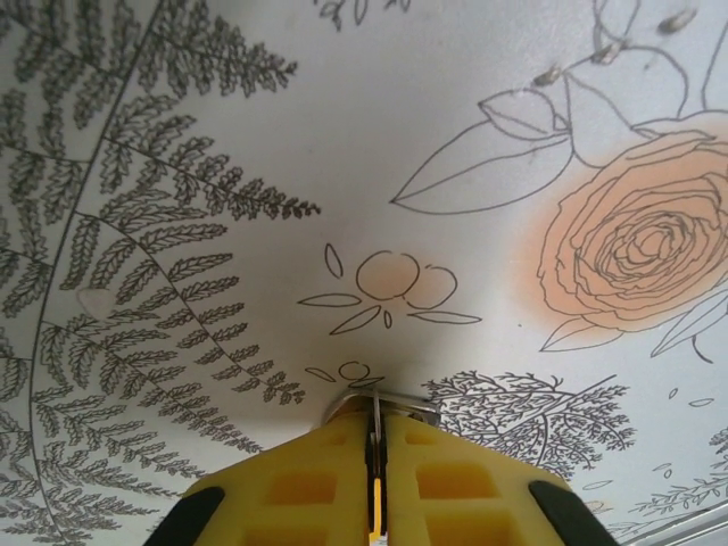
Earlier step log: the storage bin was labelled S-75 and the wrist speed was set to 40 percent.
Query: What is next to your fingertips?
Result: A shiny metallic object
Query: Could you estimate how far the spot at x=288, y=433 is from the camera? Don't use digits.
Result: Ten centimetres
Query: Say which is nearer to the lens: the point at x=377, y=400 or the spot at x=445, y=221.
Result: The spot at x=445, y=221
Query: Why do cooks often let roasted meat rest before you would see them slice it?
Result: Resting helps the meat keep more of its juices when it is cut.
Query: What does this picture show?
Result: It shows your yellow gripper fingers over a pale surface printed with line drawings of plants and flowers.
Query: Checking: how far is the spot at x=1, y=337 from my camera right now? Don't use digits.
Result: Eight centimetres
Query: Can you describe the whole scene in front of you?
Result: You are looking at a pale, slightly shiny surface decorated with dark line drawings of ferns, leaves and an orange-tinted flower. Your yellow fingers reach in from the bottom, with a metallic object at their tips. A few small beige bits lie near the top right.
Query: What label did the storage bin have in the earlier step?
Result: The storage bin was labelled S-75.
